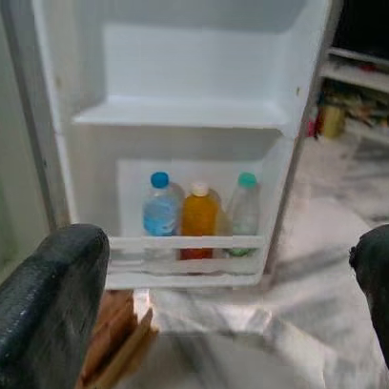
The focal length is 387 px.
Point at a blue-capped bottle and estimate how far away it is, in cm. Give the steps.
Position in the image: (159, 205)
Edge pixels: (162, 172), (162, 236)
Apparent size = 236 − 172 = 64 px
Physical size ≈ 11.4 cm
Depth = focal length × physical size / apparent size = 387 × 11.4 / 64 = 68.9 cm
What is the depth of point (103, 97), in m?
0.589
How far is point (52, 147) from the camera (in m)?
0.612
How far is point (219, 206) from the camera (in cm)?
71.4
